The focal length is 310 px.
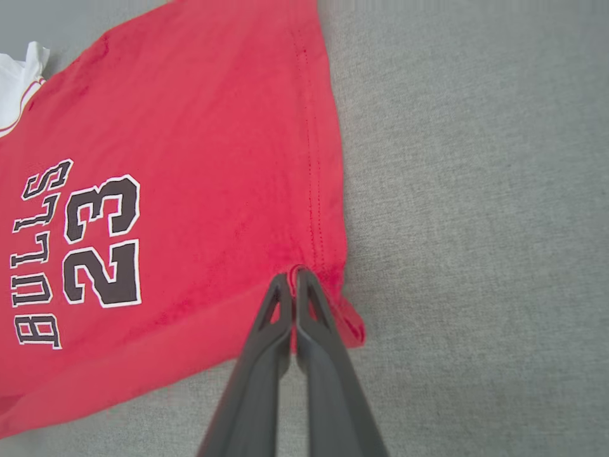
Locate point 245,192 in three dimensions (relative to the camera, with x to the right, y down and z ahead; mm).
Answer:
(-34, -20, 177)

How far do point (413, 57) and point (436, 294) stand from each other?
0.118 metres

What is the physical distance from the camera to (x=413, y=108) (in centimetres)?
15.9

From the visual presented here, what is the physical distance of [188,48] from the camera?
216mm

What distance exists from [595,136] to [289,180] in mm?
133

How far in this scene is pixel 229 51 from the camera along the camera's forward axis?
202mm

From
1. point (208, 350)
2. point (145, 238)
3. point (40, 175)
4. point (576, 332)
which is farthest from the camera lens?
point (40, 175)

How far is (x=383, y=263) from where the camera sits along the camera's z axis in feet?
0.484

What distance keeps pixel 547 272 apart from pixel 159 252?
19.6 cm

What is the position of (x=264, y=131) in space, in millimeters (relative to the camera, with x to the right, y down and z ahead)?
(-23, -55, 182)

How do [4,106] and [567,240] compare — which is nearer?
[567,240]

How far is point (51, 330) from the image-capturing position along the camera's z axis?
8.14 inches

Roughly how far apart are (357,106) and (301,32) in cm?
5.9

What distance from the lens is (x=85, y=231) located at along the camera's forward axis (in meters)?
0.210

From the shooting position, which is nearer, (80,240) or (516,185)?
(516,185)

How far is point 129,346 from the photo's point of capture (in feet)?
0.604

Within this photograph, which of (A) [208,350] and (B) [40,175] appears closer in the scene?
(A) [208,350]

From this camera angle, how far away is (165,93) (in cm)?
21.6

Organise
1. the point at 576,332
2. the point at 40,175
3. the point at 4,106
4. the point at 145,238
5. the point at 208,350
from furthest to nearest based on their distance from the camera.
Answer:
the point at 4,106
the point at 40,175
the point at 145,238
the point at 208,350
the point at 576,332

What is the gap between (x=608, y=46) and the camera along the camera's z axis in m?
0.140

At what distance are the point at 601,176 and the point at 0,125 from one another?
45.6 centimetres

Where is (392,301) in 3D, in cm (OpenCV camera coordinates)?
(4.0, 3.3, 14.3)

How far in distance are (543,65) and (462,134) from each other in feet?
0.148
